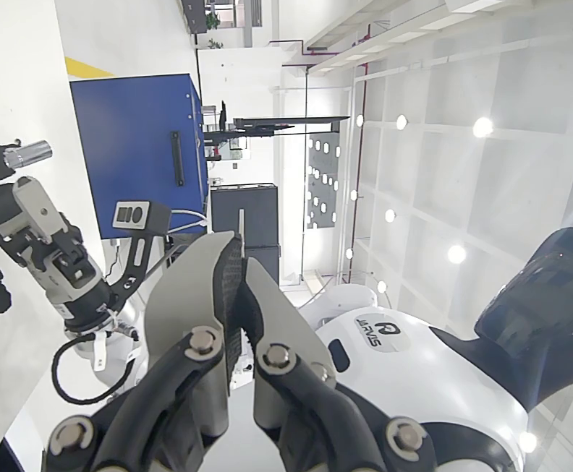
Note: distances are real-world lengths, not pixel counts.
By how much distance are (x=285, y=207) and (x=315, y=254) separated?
1214 mm

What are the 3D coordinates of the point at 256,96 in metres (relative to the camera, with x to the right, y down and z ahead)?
(-0.590, -2.707, 6.894)

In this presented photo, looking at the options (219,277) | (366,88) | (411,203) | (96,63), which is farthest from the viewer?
(366,88)

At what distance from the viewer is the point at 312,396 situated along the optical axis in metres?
0.08

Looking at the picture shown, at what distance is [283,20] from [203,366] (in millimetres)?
7718

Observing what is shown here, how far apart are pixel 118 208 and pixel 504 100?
5455 mm

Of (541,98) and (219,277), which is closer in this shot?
(219,277)

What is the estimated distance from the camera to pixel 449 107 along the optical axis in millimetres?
5440

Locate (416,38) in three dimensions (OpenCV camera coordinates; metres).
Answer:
(2.119, -3.232, 6.084)

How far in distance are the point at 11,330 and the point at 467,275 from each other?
5.56 m

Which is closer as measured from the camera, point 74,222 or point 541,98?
point 74,222

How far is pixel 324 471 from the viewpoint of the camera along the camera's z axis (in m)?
0.06

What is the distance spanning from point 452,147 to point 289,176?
104.59 inches

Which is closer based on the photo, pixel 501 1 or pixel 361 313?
pixel 361 313

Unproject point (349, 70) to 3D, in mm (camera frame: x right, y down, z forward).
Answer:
(1263, -3374, 7465)

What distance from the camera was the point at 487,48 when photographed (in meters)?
4.89

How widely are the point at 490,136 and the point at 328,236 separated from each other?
322.6 centimetres

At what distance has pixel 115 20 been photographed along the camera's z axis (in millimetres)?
2829

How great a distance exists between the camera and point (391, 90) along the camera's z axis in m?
6.59

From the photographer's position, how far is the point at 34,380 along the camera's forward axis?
0.40m

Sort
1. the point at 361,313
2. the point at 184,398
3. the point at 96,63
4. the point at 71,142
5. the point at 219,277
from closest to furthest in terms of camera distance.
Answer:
the point at 184,398
the point at 219,277
the point at 361,313
the point at 71,142
the point at 96,63

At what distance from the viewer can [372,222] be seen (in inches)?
275.84

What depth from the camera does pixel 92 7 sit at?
7.691 feet
